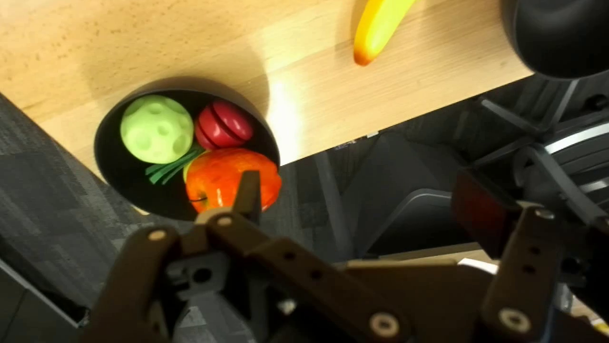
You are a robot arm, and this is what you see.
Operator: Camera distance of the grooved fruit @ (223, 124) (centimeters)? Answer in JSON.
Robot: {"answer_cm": 34.4}
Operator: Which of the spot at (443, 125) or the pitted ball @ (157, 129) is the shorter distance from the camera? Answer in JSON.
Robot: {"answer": "pitted ball @ (157, 129)"}
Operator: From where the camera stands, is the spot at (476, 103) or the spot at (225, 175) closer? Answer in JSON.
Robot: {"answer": "spot at (225, 175)"}
